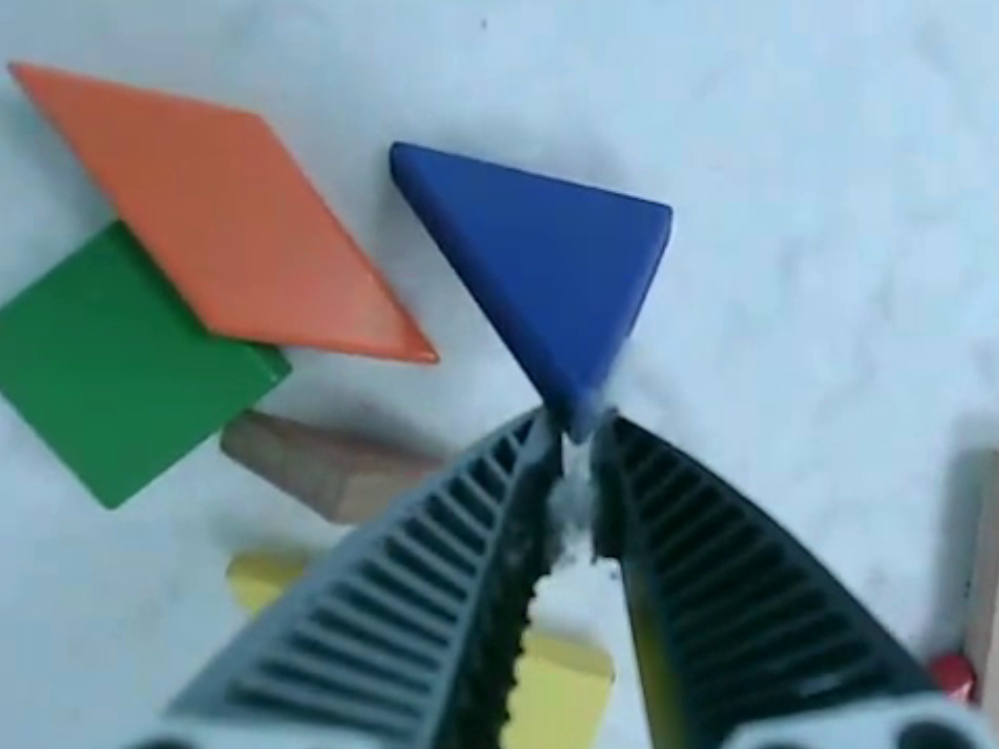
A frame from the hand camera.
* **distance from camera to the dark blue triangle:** 13.9 centimeters
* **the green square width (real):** 3.4 centimeters
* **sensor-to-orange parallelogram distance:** 14.1 centimeters
